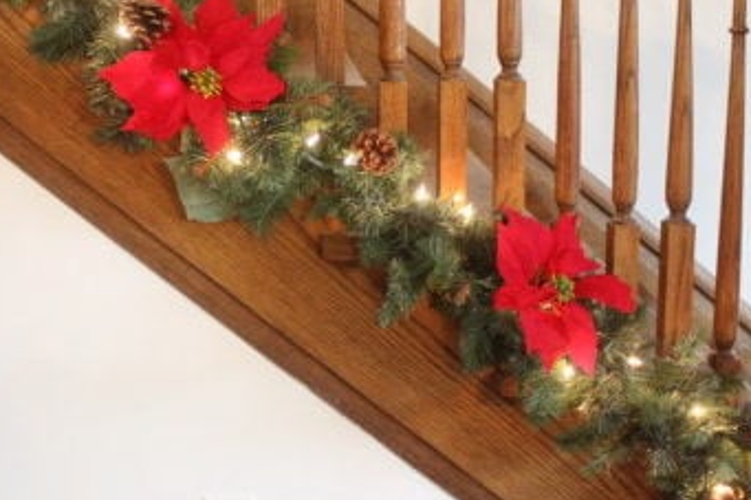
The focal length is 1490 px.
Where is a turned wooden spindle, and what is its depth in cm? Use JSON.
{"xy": [512, 12], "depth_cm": 172.7}
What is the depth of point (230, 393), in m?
1.835
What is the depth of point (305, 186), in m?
1.709
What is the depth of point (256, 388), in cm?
183.3
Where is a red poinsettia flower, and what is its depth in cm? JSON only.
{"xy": [199, 71], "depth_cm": 164.1}
